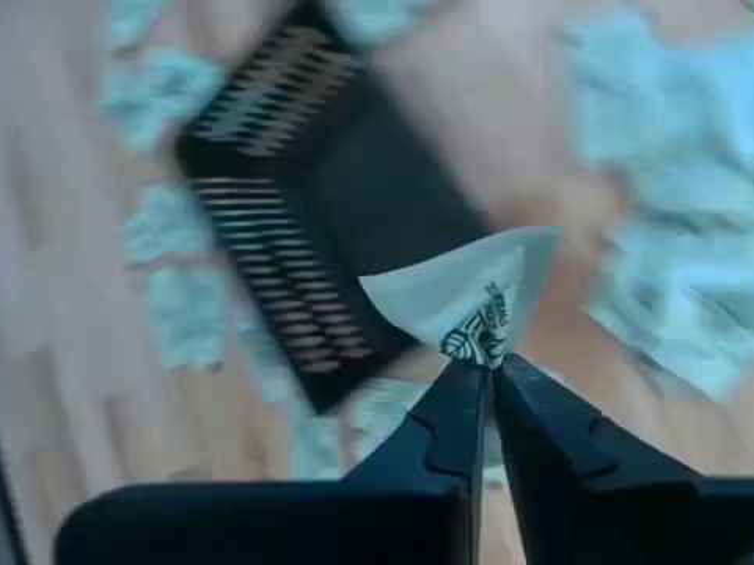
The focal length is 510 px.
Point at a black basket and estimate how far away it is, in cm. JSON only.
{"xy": [335, 204], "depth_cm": 27.4}
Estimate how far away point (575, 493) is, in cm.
5.9
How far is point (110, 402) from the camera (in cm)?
35.4
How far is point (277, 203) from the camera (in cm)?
27.7
